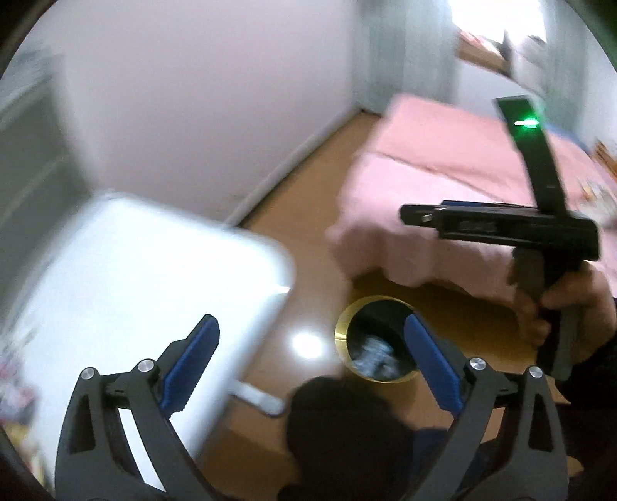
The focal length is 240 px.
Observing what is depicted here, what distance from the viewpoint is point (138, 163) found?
52.2 centimetres

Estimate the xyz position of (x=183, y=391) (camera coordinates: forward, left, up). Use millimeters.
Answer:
(67, 46, -52)

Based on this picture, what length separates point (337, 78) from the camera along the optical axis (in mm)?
1554

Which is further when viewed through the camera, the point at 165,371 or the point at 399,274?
the point at 399,274

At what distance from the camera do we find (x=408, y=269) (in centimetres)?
59.8

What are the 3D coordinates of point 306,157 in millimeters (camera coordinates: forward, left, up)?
(1659, 16, 692)

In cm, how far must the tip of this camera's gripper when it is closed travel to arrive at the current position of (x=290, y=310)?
76.0

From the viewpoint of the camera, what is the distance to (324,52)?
1211mm

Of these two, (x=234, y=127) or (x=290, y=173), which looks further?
(x=290, y=173)

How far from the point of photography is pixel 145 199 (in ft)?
1.938

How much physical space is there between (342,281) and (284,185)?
2.484 ft

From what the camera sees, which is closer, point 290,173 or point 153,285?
point 153,285

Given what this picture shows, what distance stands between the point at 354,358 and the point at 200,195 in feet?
2.593

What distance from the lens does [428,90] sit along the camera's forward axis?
1.862 metres

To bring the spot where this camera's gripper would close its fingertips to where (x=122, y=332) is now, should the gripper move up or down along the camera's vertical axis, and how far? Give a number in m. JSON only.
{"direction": "down", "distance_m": 0.040}

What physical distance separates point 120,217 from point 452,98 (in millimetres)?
2847

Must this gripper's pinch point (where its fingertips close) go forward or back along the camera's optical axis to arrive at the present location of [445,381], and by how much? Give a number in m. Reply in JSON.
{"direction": "back", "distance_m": 0.063}

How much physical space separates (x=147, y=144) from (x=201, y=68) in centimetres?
33.0

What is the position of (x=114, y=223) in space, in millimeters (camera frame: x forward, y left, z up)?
(260, 285, 40)

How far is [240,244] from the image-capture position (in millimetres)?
222

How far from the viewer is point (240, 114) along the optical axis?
0.843 m

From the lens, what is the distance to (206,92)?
25.16 inches

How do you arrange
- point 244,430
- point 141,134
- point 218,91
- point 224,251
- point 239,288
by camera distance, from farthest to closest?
1. point 218,91
2. point 244,430
3. point 141,134
4. point 224,251
5. point 239,288

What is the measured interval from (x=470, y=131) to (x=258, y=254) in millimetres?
1605

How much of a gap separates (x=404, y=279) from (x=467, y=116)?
1.735 m

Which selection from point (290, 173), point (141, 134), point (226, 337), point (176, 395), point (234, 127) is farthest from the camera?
point (290, 173)

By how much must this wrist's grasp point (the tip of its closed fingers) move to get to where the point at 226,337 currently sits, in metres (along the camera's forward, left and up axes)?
(0.033, 0.062, -0.031)
